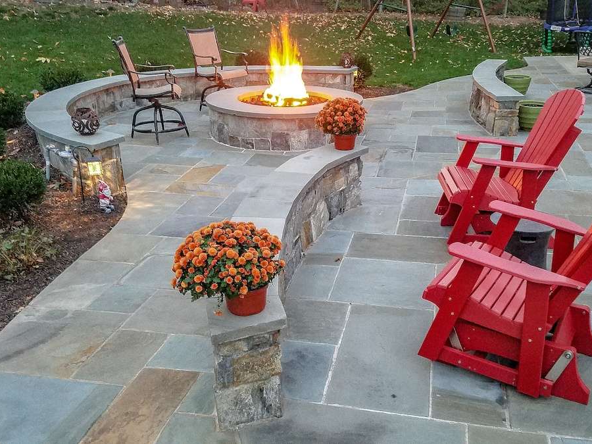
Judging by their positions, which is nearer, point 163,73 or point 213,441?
point 213,441

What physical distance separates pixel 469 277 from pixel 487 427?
65 centimetres

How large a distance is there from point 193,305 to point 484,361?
1708 millimetres

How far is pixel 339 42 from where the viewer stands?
1369 centimetres

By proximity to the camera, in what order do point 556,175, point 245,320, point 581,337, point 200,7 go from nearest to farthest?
point 245,320
point 581,337
point 556,175
point 200,7

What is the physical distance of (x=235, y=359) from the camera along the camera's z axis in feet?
7.59

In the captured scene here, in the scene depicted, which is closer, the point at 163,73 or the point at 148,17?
the point at 163,73

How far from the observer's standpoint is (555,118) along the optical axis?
3.99 meters

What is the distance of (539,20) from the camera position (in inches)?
702

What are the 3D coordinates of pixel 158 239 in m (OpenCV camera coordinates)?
(-1.06, 0.13, 4.27)

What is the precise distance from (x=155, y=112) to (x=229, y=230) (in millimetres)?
4895

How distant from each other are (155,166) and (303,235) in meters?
2.58

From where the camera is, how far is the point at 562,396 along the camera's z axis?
99.8 inches

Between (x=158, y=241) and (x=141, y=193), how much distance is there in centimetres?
116

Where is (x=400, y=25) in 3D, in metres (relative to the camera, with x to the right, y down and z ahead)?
(3.00, -5.61, 15.81)

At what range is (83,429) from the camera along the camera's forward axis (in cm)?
243

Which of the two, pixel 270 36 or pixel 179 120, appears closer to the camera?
pixel 179 120

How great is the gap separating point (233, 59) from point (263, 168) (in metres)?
6.56

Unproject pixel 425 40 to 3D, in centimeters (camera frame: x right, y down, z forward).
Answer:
(334, -467, 1419)

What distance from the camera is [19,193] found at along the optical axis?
424 cm

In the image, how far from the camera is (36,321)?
3266 mm

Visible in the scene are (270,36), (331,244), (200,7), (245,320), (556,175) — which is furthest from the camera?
(200,7)

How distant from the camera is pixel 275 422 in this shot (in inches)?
96.4
